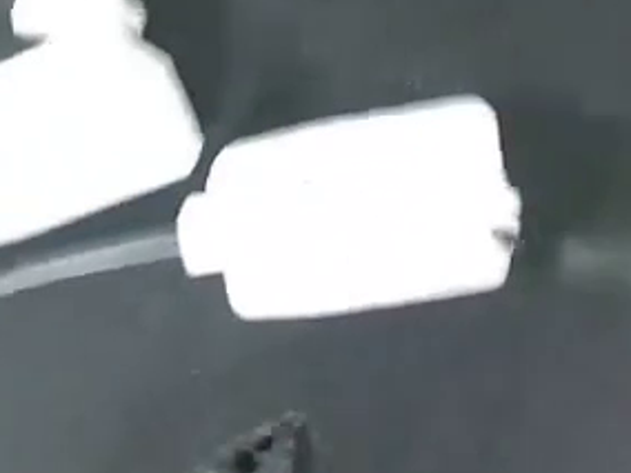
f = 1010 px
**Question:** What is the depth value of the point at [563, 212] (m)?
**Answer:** Approximately 0.20 metres.

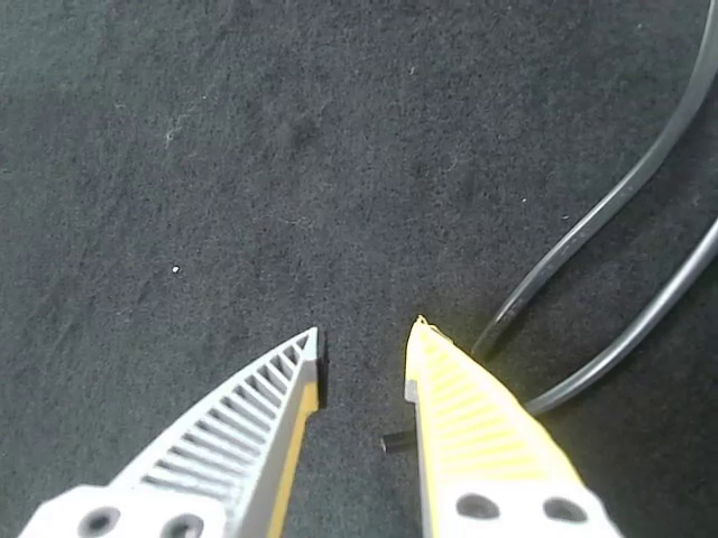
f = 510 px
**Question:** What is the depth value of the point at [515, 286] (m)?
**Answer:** Approximately 0.14 metres.

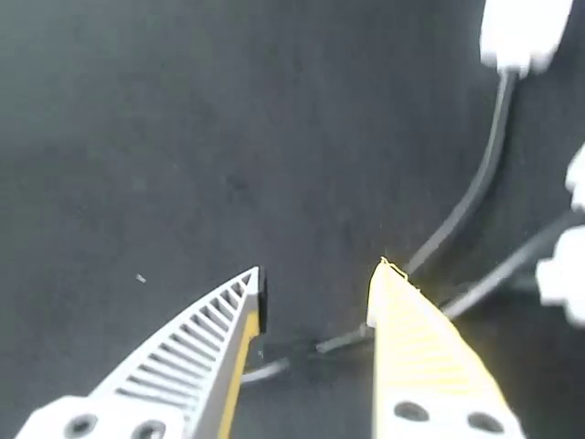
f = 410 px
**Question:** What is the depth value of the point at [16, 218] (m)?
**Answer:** Approximately 0.24 metres.

